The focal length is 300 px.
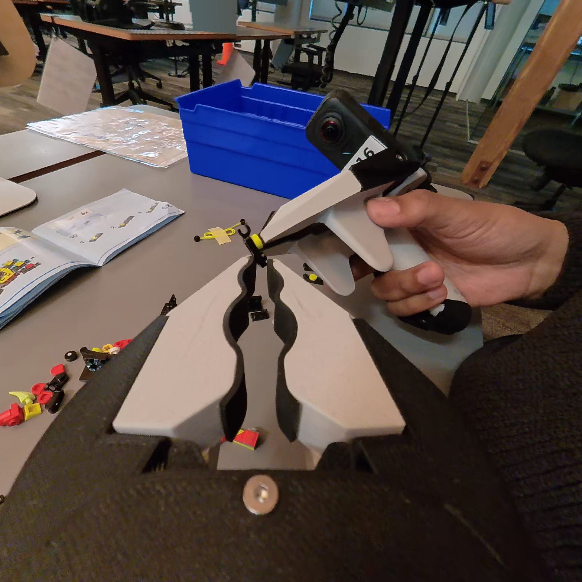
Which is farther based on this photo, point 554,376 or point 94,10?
point 94,10

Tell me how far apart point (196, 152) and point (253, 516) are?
479mm

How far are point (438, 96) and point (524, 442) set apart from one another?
6012 millimetres

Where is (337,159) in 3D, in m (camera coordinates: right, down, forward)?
(0.039, -0.115, 0.265)

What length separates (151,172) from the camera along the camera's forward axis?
44.9cm

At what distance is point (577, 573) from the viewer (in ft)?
0.41

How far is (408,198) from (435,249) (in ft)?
0.22

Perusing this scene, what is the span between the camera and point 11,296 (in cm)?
22.0

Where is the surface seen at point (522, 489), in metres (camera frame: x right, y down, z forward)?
(0.110, 0.095, 0.154)

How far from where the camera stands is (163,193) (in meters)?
0.41

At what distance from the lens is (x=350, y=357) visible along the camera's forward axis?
83mm

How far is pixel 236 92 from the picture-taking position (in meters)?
0.54

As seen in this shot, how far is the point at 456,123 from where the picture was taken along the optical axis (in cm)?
413.7

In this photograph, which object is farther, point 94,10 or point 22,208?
point 94,10

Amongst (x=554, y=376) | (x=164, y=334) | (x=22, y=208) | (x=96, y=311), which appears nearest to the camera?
(x=164, y=334)

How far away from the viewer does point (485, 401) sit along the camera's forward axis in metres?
0.20

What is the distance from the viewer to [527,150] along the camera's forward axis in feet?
5.52

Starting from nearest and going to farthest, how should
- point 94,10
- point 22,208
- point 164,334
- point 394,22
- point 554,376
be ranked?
1. point 164,334
2. point 554,376
3. point 22,208
4. point 394,22
5. point 94,10

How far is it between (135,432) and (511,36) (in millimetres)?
5983

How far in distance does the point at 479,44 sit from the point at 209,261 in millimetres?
6080

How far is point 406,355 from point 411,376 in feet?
0.68

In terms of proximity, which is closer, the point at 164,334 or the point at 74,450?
the point at 74,450

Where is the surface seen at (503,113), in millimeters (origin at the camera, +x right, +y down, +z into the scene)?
(1500, -1276, 2284)
